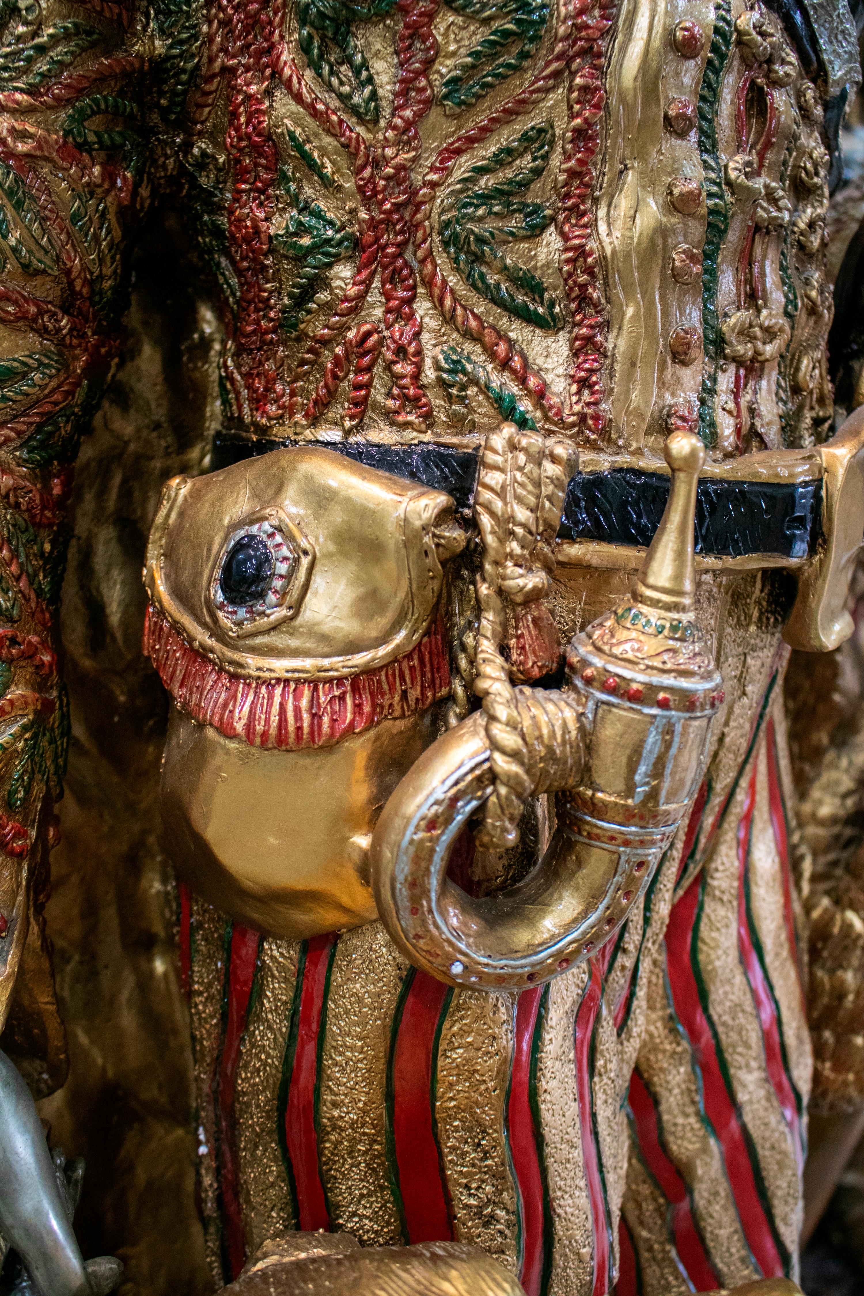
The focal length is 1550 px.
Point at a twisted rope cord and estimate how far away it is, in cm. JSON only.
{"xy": [490, 652], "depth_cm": 35.2}
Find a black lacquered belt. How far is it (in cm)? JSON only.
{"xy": [606, 500], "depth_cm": 36.3}
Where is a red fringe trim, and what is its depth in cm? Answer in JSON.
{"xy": [294, 697], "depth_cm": 35.9}
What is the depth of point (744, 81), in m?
0.368
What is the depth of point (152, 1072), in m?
0.477
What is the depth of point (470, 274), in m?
0.363
